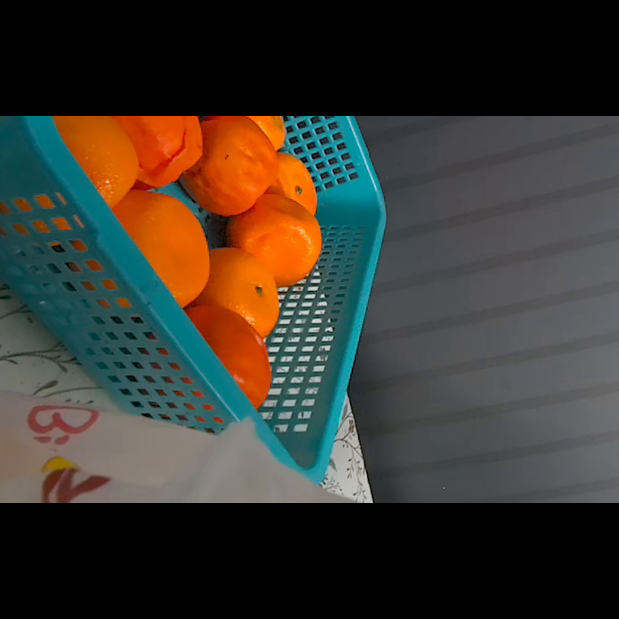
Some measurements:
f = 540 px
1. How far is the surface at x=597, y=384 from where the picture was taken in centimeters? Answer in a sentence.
The camera sees the surface at x=597, y=384 at a depth of 58.0 centimetres.
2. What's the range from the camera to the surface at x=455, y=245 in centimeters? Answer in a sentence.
The depth of the surface at x=455, y=245 is 63.2 centimetres.
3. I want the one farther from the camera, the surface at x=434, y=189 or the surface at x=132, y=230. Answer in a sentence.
Of the surface at x=434, y=189 and the surface at x=132, y=230, the camera is farther from the surface at x=434, y=189.
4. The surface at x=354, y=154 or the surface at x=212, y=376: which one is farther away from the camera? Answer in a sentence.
Ranking the surface at x=354, y=154 and the surface at x=212, y=376 by depth, the farther comes out as the surface at x=354, y=154.
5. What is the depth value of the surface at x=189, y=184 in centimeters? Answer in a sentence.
The distance between the lens and the surface at x=189, y=184 is 44.3 centimetres.
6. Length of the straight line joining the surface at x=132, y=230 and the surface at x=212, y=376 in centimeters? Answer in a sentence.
The surface at x=132, y=230 and the surface at x=212, y=376 are 10.1 centimetres apart.
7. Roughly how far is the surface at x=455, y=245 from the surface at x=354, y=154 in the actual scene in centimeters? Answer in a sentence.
A straight line from the surface at x=455, y=245 to the surface at x=354, y=154 would be 16.3 centimetres long.
